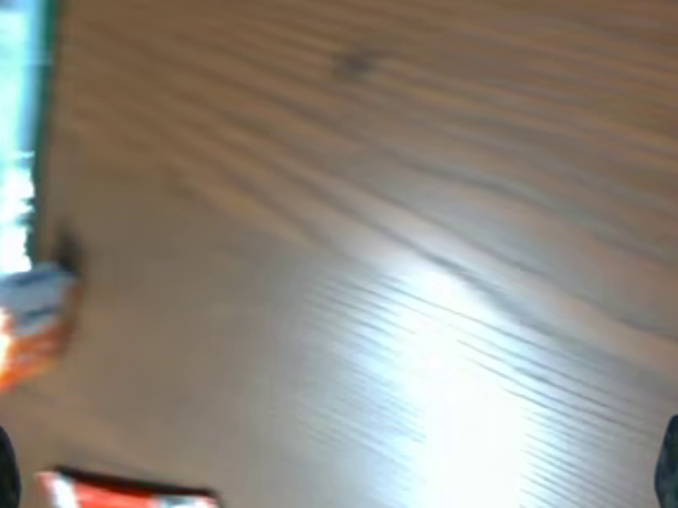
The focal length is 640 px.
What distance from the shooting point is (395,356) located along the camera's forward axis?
28.7cm

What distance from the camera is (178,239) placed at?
0.333 metres

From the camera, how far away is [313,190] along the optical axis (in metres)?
0.285

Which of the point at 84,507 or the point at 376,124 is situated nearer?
the point at 376,124

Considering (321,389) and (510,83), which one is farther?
(321,389)

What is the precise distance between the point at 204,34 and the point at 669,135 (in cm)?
20.0

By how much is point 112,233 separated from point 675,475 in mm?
322

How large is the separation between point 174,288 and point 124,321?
0.172 ft

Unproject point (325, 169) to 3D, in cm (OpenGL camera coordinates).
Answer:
(-0.6, 3.7, -27.9)

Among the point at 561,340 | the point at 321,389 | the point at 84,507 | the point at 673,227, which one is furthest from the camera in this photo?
the point at 84,507

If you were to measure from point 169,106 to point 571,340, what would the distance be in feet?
0.705

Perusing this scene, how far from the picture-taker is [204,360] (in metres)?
0.348

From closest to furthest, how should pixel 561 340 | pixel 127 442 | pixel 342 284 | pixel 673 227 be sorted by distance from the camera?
pixel 673 227 < pixel 561 340 < pixel 342 284 < pixel 127 442

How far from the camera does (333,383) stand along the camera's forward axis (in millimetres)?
309

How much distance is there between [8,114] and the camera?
35.6 cm

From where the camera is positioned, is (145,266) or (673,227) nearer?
(673,227)

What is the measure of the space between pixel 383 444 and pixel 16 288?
0.718 ft

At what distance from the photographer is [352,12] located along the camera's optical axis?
254mm

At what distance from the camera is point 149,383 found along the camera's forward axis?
1.236ft

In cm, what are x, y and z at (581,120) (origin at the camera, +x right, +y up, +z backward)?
(8.5, 4.7, -22.4)

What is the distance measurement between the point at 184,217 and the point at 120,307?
83 millimetres

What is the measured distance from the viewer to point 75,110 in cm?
34.6

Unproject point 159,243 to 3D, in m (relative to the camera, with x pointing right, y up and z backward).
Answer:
(-0.097, 0.006, -0.342)
